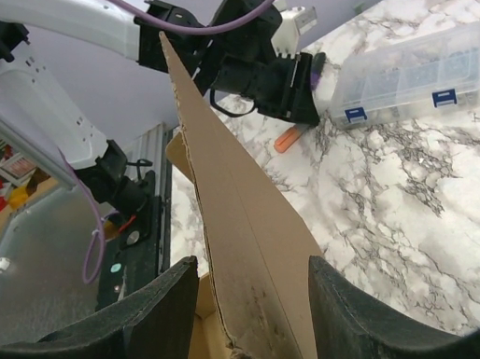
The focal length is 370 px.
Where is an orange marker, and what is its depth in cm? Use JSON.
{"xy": [293, 132], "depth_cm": 61.2}
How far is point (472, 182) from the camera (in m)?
0.410
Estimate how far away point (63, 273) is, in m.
0.732
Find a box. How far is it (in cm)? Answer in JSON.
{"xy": [430, 74], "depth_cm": 48.5}
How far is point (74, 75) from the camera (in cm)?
81.2
